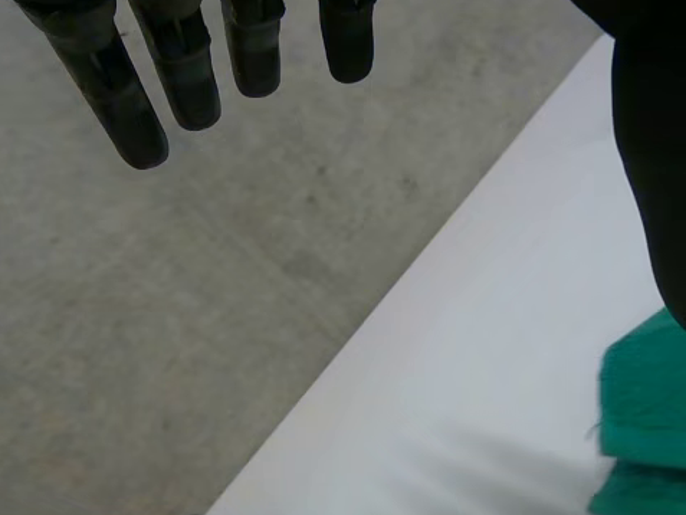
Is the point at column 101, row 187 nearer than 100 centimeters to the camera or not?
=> yes
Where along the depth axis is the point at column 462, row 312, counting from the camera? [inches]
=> roughly 20 inches
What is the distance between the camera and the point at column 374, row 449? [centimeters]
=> roughly 44 centimeters
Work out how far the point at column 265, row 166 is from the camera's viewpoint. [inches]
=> roughly 27 inches
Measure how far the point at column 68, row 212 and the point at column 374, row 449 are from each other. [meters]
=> roughly 0.41 meters
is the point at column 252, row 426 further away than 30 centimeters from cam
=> yes
